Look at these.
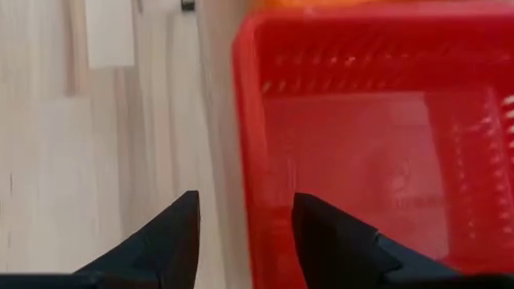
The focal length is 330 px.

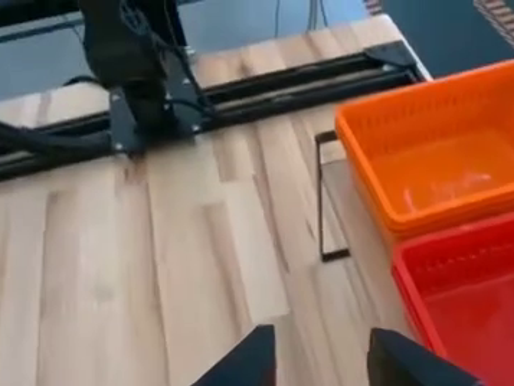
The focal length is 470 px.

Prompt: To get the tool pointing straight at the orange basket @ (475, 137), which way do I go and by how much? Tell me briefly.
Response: Move 16.1 cm to the right and 1.4 cm up.

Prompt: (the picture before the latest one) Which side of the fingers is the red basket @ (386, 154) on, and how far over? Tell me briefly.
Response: 7.9 cm to the right to line up with the red basket @ (386, 154).

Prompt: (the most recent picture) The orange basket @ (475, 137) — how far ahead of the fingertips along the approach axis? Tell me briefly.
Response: Approximately 32.8 cm.

